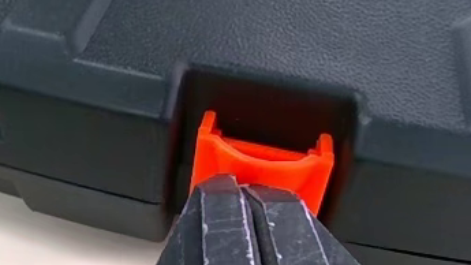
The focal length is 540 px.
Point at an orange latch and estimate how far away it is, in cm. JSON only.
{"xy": [262, 160], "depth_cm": 10.6}
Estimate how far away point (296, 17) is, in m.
0.122
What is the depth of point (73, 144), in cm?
11.9
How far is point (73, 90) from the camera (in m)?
0.108
